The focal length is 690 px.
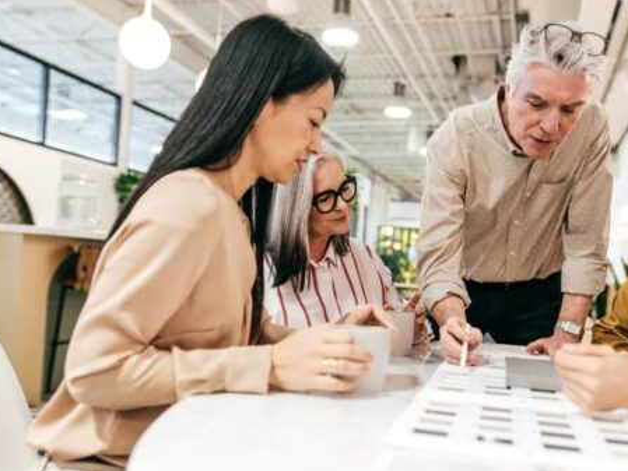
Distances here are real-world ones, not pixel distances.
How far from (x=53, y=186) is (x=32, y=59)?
1.48 metres

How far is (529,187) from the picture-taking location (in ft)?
6.89

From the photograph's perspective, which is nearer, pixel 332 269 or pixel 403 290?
pixel 332 269

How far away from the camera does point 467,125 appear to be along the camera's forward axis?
211 cm

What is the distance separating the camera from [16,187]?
8.10 meters

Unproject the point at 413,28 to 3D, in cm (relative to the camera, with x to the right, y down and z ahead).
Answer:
(126, -262, 876)

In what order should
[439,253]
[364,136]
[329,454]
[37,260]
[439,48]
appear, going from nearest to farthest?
1. [329,454]
2. [439,253]
3. [37,260]
4. [439,48]
5. [364,136]

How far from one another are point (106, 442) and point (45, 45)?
34.5ft

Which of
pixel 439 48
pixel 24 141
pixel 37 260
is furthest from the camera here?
pixel 439 48

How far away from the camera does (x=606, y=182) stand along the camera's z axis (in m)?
2.08

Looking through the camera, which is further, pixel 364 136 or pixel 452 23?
pixel 364 136

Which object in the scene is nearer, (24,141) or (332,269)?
(332,269)

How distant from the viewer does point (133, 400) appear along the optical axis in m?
0.89

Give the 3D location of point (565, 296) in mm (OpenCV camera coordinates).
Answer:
(738, 180, 1994)

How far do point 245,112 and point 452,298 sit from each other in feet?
3.02

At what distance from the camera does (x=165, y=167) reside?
1.08 metres

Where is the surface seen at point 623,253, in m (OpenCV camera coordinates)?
(3.77, 0.22, 8.28)

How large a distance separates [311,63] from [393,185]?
2222 centimetres

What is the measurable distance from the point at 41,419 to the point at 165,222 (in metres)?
0.34

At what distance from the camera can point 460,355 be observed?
4.27 feet

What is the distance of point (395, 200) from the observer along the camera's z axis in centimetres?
2336

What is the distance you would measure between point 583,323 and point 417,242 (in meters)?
0.53

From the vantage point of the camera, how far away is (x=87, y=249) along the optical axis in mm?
4658
